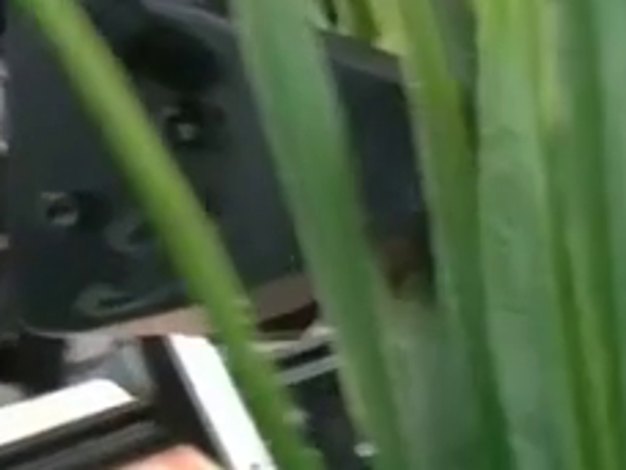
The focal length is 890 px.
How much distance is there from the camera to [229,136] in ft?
0.391

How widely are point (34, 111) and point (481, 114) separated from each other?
0.072 metres

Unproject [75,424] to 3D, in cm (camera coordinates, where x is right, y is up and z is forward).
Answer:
(-18.2, -15.1, 75.7)

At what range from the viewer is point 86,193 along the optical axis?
0.130m

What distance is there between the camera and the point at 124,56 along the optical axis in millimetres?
127

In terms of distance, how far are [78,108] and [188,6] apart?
2.0cm

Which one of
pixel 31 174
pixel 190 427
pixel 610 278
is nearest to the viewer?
pixel 610 278

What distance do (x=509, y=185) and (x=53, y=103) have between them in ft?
0.244

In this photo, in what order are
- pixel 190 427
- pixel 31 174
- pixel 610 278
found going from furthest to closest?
pixel 190 427 > pixel 31 174 > pixel 610 278

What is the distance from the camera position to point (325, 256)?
83 millimetres

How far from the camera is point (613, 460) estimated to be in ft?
0.240

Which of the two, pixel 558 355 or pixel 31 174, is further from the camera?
pixel 31 174

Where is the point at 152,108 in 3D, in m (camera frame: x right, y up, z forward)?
(-0.020, 0.017, 0.127)

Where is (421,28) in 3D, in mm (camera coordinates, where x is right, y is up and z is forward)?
(10, 18, 80)

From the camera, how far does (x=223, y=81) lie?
4.68 inches

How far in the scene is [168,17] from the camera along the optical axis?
0.398ft

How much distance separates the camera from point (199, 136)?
0.123 m

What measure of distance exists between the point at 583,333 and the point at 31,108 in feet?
0.277

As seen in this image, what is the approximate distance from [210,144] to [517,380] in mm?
60

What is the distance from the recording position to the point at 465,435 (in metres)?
0.078

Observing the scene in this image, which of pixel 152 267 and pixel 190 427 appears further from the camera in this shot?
pixel 190 427
